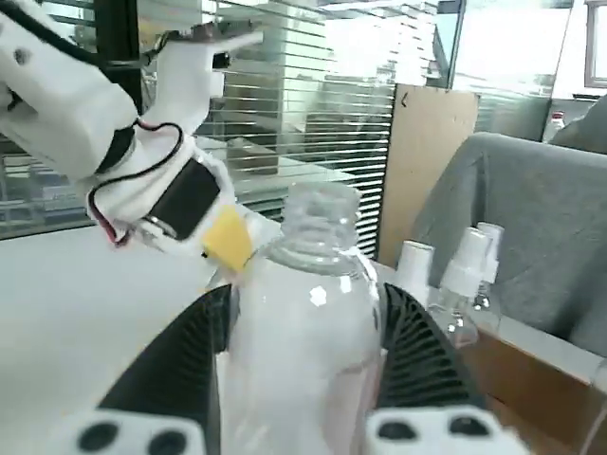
I want to know how far the surface at (507, 285) is from the camera. Use a full sentence. Answer: From the lens, the surface at (507, 285) is about 523 mm away.
How much extra distance from the camera does the surface at (306, 90) have compared with the surface at (31, 221)? Use a full sentence. Answer: The depth of the surface at (306, 90) exceeds that of the surface at (31, 221) by 376 mm.
Between the surface at (507, 285) and the surface at (31, 221), how far is it? Use a full sentence. Answer: A straight line from the surface at (31, 221) to the surface at (507, 285) would be 671 mm long.
Checking: how far is the surface at (27, 314) from my camera right now? Use a full sentence. Answer: Along the camera's viewing axis, the surface at (27, 314) is 379 mm out.
Of the surface at (147, 271) and the surface at (105, 201), which one is farther from the camera? Use a full sentence. Answer: Between the surface at (105, 201) and the surface at (147, 271), the greater distance from the camera belongs to the surface at (147, 271).
How far off is the surface at (105, 201) from the surface at (306, 90)? Use a full sentence. Answer: The surface at (306, 90) and the surface at (105, 201) sit about 839 mm from each other.
